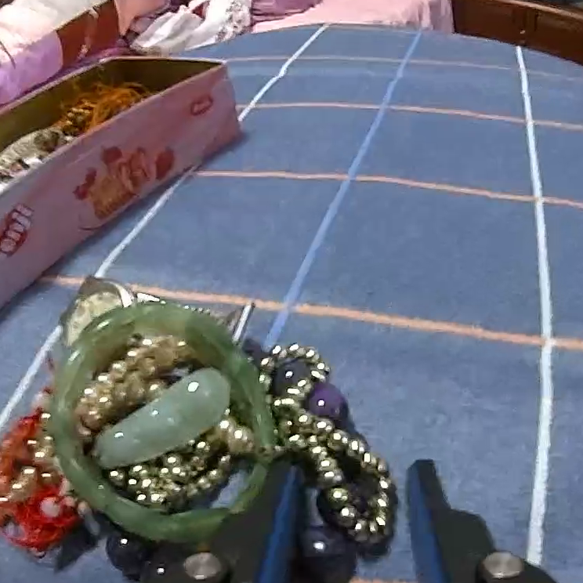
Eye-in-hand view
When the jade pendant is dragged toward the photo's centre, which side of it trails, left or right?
left
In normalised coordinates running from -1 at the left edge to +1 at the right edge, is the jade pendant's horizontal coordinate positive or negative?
negative
